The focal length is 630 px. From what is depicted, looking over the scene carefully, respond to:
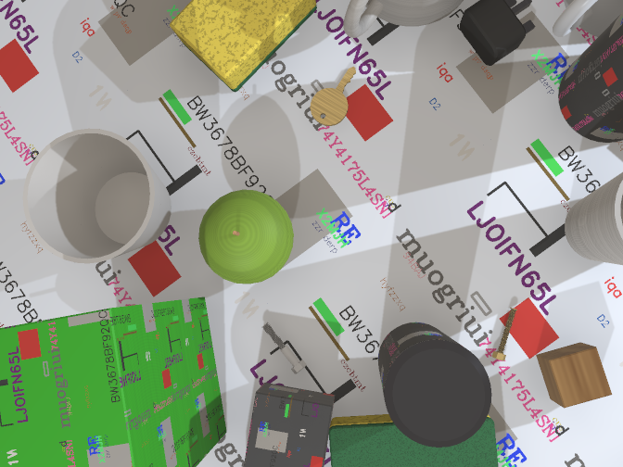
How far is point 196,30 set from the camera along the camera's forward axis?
1.431ft

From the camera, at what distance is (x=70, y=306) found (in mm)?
466

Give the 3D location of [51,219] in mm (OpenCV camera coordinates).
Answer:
(-171, -9, 414)

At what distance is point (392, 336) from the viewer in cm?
40.6

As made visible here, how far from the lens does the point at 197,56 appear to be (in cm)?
46.9

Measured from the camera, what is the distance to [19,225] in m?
0.474

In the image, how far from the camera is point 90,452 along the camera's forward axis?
28.3 centimetres

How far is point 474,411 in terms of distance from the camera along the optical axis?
0.308 meters

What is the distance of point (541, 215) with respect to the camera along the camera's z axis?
17.45 inches

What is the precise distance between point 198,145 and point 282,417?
0.204 metres

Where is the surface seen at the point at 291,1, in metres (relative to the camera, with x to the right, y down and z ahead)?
(-0.014, -0.159, 0.432)

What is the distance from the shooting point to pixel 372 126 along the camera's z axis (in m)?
0.457

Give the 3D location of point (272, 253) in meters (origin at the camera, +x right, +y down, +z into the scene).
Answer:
(-0.025, 0.013, 0.406)

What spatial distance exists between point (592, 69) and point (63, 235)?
0.349 m

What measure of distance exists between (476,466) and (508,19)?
0.966 ft

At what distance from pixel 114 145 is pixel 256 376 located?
0.188 metres

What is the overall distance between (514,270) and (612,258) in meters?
0.080
